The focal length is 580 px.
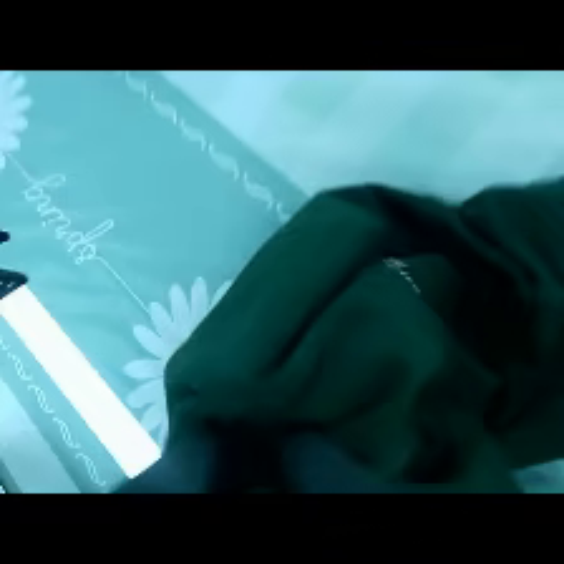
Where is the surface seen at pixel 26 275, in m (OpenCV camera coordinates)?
(-0.186, -0.032, 0.491)

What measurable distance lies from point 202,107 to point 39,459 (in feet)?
0.985

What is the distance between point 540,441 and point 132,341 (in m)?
0.273

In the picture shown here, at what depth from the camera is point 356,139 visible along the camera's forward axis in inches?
14.37

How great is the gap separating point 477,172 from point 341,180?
8.1cm

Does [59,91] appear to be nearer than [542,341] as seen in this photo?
No

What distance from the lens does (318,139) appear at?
377 millimetres

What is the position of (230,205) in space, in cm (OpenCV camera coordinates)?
(-1.0, -7.6, 40.2)

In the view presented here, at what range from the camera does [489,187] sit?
12.43 inches

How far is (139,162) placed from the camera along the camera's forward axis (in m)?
0.445

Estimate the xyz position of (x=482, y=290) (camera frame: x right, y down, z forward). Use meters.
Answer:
(0.126, -0.012, 0.307)

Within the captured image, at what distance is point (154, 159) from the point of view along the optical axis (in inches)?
17.28

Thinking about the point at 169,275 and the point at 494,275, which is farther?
the point at 169,275

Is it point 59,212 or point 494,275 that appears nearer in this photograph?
point 494,275

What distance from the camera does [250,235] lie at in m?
0.392

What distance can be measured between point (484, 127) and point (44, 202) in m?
0.345

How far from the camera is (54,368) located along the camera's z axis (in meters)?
0.465

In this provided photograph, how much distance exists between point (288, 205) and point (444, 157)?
3.94 inches

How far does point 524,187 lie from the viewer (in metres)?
0.311

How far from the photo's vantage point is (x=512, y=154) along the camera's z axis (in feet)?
1.046

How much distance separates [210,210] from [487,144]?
183 millimetres
